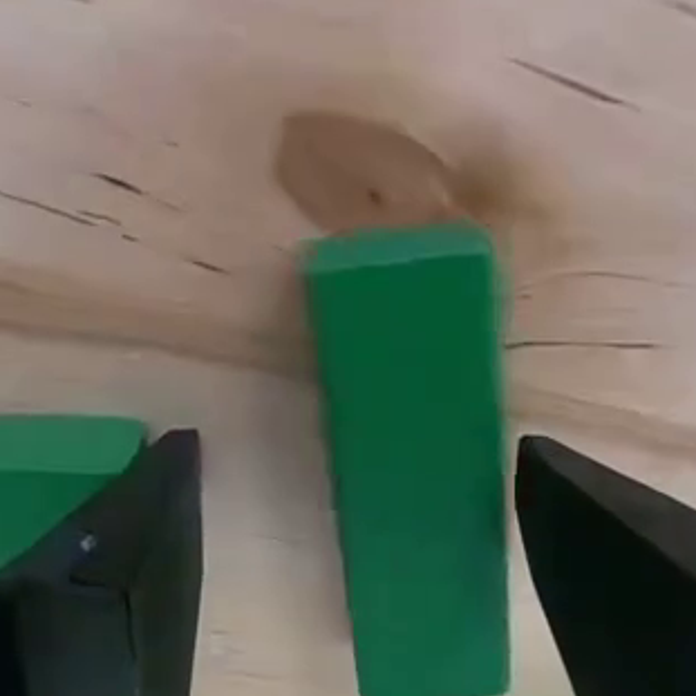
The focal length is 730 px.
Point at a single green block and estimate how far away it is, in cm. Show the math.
Location: (412, 464)
Edge pixels: (332, 475), (506, 456)
Span in pixels = sqrt((506 - 332)**2 + (475 - 456)**2) = 175 px
Actual span ~ 2.4 cm
Depth = focal length * actual span / span in pixels = 730 * 2.4 / 175 = 10.0 cm
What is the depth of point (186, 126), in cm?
9.4
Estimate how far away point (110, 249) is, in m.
0.10
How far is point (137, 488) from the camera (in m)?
0.08
